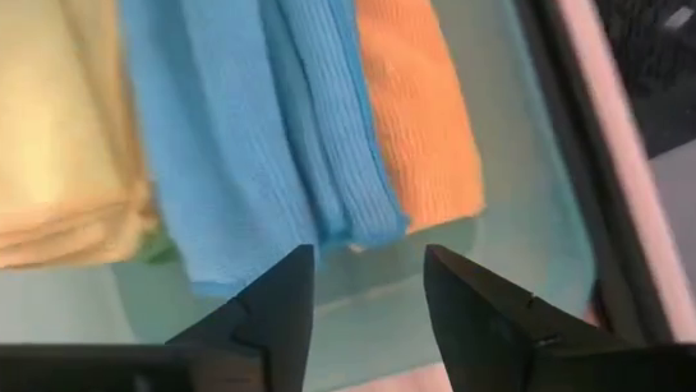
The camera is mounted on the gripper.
Question: How far is the basket at pixel x=520, y=212 beyond the point at x=300, y=363 as seen from the camera?
[A] 0.065m
[B] 0.112m
Answer: [B]

Question: Determine the distance from the basket at pixel x=520, y=212 to the point at x=566, y=216.
Answer: 0.022m

Question: distance from the point at x=57, y=157 to the point at x=300, y=363?
[A] 0.095m
[B] 0.179m
Answer: [A]

Question: Ranking the point at x=544, y=216 and the point at x=266, y=101 by distance from the camera, which comes out farther?
[A] the point at x=266, y=101
[B] the point at x=544, y=216
Answer: [B]

Question: Which of the point at x=57, y=157 and the point at x=566, y=216 is at the greater distance from the camera?
[A] the point at x=566, y=216
[B] the point at x=57, y=157
Answer: [A]

